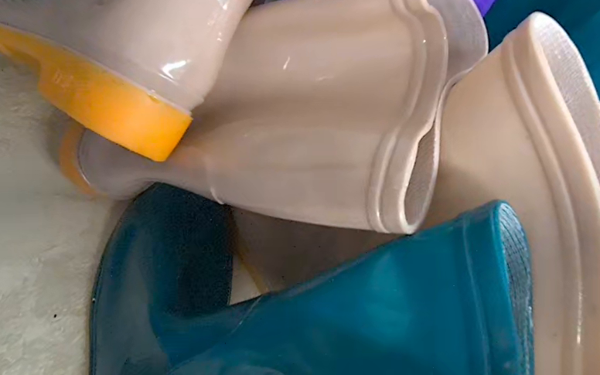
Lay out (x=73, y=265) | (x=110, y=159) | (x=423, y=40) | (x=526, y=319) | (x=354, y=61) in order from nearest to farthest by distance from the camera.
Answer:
(x=526, y=319)
(x=423, y=40)
(x=354, y=61)
(x=110, y=159)
(x=73, y=265)

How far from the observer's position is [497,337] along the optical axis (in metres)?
0.182

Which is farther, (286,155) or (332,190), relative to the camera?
(286,155)

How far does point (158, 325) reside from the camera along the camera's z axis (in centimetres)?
29.8

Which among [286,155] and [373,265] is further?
[286,155]

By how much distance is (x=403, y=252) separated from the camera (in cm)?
21.3

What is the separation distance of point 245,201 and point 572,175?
6.36 inches

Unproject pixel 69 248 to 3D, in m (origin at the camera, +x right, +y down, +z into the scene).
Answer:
(-0.152, 0.038, 0.390)

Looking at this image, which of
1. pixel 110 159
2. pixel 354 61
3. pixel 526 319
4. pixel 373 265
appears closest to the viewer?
pixel 526 319

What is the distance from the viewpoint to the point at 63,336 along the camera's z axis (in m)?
0.367

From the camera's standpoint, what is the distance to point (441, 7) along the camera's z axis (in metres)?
0.250

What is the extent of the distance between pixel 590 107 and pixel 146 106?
21.3 centimetres

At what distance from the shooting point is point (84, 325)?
14.67 inches

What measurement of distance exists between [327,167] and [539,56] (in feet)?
0.342

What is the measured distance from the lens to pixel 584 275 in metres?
0.178

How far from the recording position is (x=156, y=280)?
32.3 centimetres

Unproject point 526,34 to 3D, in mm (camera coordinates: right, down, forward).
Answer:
(95, -60, 203)

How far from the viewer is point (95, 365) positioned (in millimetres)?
330

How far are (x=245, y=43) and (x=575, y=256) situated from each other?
214 millimetres

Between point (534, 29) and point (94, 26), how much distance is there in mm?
218

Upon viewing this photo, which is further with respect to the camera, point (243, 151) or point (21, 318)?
point (21, 318)

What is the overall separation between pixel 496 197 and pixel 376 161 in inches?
2.16

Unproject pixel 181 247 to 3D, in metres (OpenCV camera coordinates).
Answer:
(-0.071, 0.034, 0.347)
